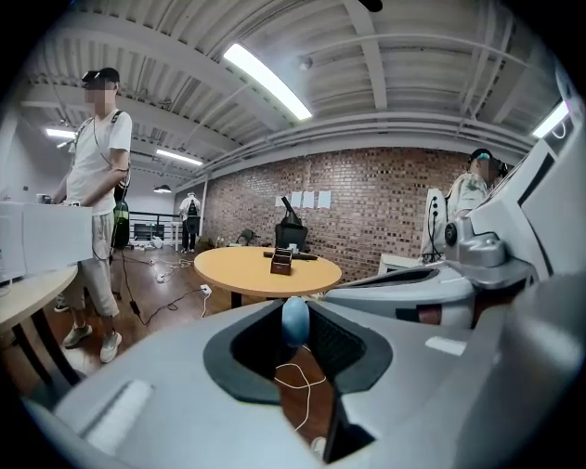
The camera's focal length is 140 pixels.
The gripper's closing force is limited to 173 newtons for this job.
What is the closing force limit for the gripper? The gripper's closing force limit is 173 newtons.
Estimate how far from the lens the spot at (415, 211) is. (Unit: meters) About 1.58m.
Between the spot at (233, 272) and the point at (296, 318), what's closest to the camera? Looks like the point at (296, 318).
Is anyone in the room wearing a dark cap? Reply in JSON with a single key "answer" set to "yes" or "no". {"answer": "yes"}
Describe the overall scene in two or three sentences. A wide fisheye view shows an indoor workspace with a wooden floor, a round table and bright strip lights overhead. Several people stand around the room, and grey and white robotic equipment fills the foreground and right side. Cables run across the floor.
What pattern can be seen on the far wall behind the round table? The wall has a pattern of reddish-brown bricks with lighter mortar lines.
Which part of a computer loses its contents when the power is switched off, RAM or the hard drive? RAM
